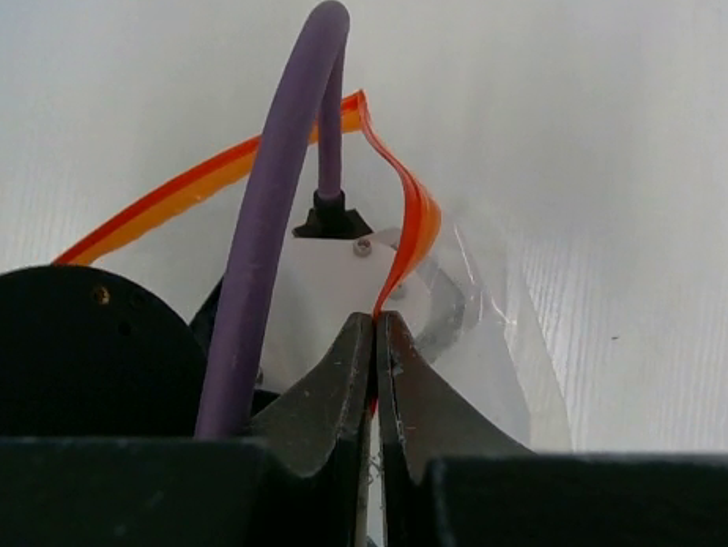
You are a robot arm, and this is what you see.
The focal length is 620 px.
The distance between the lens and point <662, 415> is 339 millimeters.
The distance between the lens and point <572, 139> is 338 millimeters.
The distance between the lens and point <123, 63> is 353 millimeters.
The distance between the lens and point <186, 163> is 352 millimeters.
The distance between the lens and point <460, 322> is 345 millimeters.
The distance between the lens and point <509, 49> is 338 millimeters.
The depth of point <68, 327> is 103 millimeters.
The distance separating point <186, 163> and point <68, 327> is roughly 264 millimeters.
